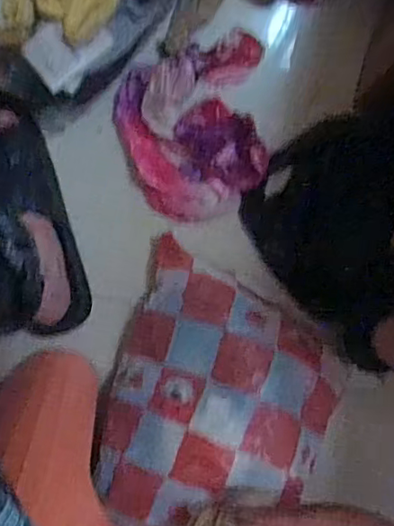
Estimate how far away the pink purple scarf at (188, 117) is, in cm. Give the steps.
Opposite edges: (190, 45), (190, 222)
True size ≈ 18.1 cm
Apparent size = 222 - 45 = 177 px
Focal length ≈ 610 px
Distance from the camera = focal length × true size / apparent size = 610 × 18.1 / 177 = 62.4 cm
